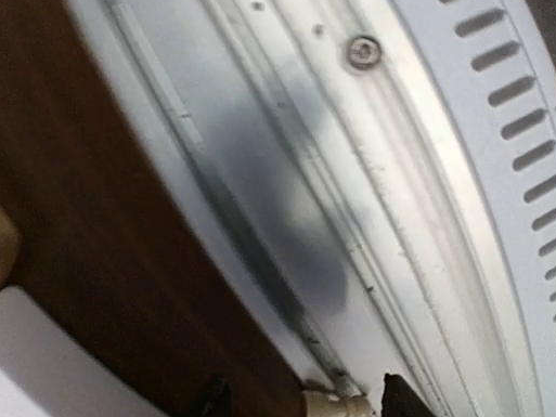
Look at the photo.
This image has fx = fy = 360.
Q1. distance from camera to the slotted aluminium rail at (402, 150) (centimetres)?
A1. roughly 10.0 cm

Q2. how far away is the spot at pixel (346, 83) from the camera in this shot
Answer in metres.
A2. roughly 0.097 m

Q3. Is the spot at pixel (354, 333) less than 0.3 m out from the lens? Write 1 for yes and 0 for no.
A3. 1

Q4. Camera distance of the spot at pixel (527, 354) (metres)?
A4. roughly 0.115 m

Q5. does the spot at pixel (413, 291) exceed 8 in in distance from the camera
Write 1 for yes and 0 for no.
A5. 0

